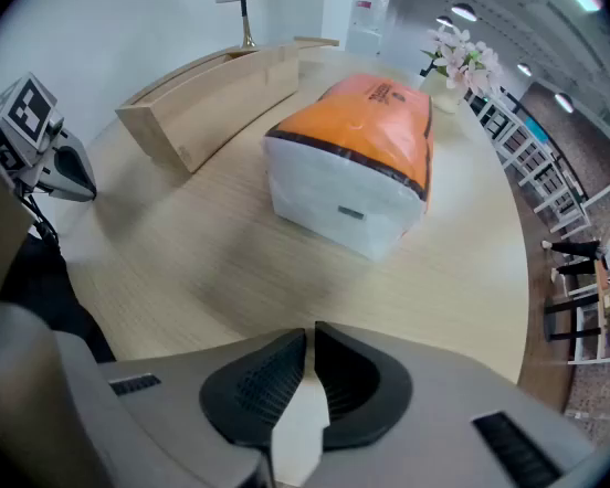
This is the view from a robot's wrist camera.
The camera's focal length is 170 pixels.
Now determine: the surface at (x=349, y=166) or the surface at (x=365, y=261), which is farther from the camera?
the surface at (x=365, y=261)
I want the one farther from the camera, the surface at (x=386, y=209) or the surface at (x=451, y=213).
the surface at (x=451, y=213)
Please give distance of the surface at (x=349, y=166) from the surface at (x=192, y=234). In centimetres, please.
13.4 cm
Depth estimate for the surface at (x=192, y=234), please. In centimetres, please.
12.9 cm
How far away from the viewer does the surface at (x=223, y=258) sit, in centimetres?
12.2 cm
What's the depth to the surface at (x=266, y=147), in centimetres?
8.1 cm
